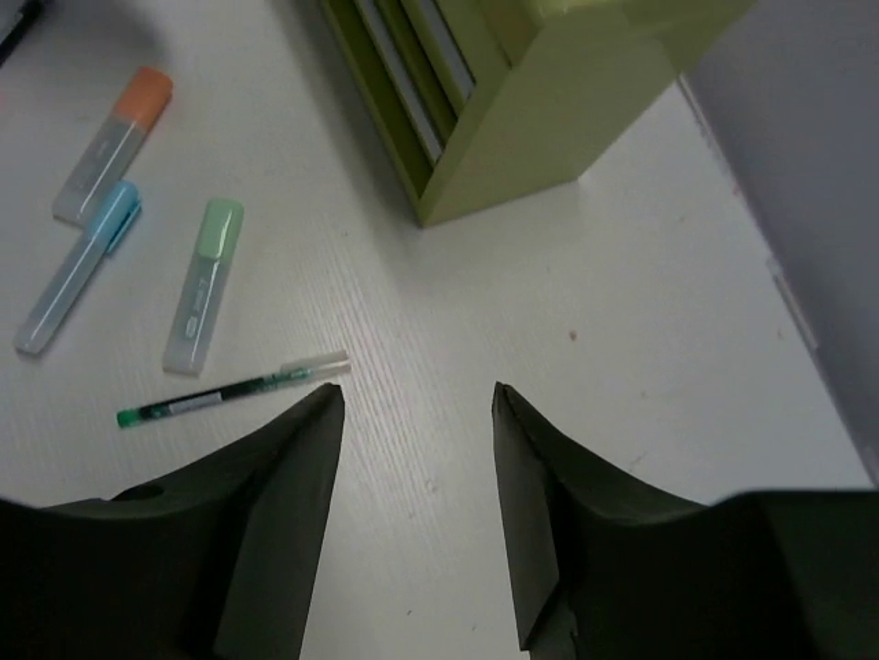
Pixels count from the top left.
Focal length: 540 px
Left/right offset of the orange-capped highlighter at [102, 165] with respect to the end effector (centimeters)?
21.6 cm left, more or less.
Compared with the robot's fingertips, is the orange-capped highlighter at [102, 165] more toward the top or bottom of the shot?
The orange-capped highlighter at [102, 165] is closer to the top edge than the robot's fingertips.
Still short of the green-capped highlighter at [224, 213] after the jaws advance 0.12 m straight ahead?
yes
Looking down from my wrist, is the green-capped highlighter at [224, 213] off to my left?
yes
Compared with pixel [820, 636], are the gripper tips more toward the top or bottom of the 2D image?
The gripper tips are closer to the top edge than pixel [820, 636].
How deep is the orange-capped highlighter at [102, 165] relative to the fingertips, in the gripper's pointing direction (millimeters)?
It's 224 mm.
